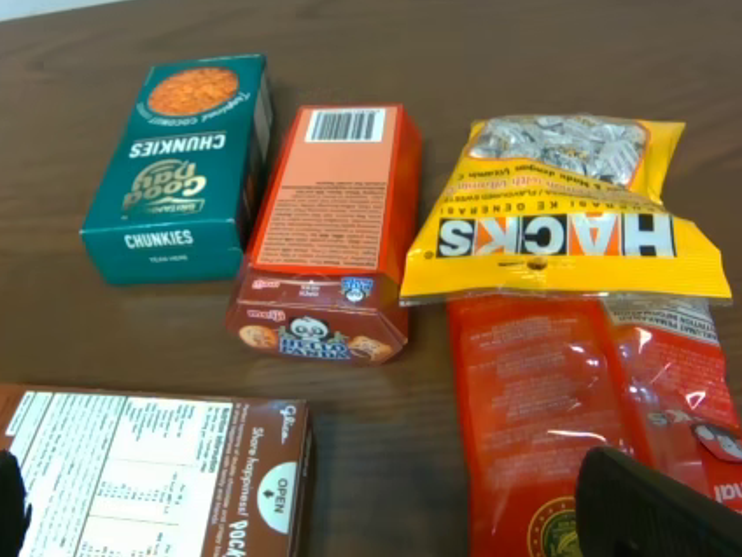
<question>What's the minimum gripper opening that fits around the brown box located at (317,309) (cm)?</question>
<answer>About 7.0 cm.</answer>
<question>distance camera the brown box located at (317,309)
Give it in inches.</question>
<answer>About 9.2 in.</answer>
